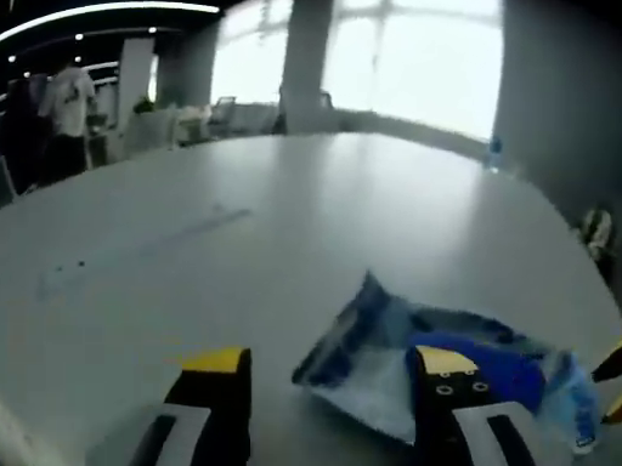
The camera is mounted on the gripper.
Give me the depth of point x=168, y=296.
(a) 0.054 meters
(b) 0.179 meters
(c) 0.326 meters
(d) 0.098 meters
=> (b) 0.179 meters
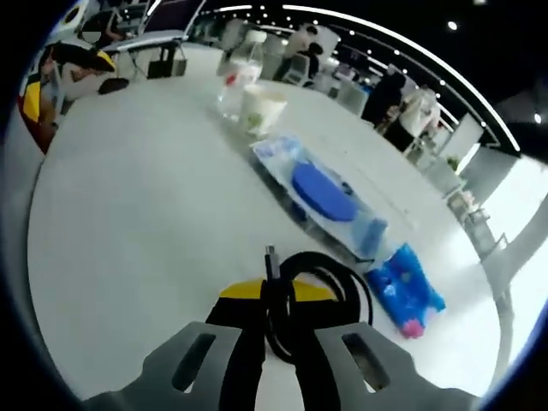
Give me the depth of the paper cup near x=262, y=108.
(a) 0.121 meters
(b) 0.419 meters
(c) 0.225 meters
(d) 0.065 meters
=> (c) 0.225 meters
